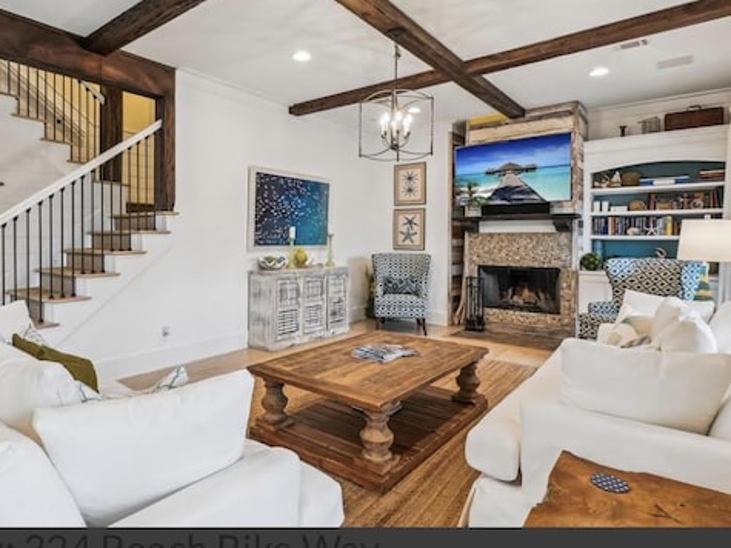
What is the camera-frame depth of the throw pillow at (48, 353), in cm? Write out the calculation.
Opposite edges: (12, 335), (98, 382)
Physical size across the line of sight: about 37.4 cm
Size in the image = sqrt((98 - 12)^2 + (382 - 335)^2) = 98 px
Focal length: about 470 px
Depth = focal length * physical size / size in the image = 470 * 37.4 / 98 = 179.4 cm
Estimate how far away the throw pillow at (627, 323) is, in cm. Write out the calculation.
Opposite edges: (599, 327), (649, 327)
Physical size across the line of sight: about 28.4 cm
Size in the image = 649 - 599 = 50 px
Depth = focal length * physical size / size in the image = 470 * 28.4 / 50 = 267.0 cm
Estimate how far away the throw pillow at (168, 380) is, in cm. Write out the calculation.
Opposite edges: (148, 390), (188, 375)
Physical size across the line of sight: about 13.9 cm
Size in the image = sqrt((188 - 148)^2 + (390 - 375)^2) = 43 px
Depth = focal length * physical size / size in the image = 470 * 13.9 / 43 = 151.9 cm
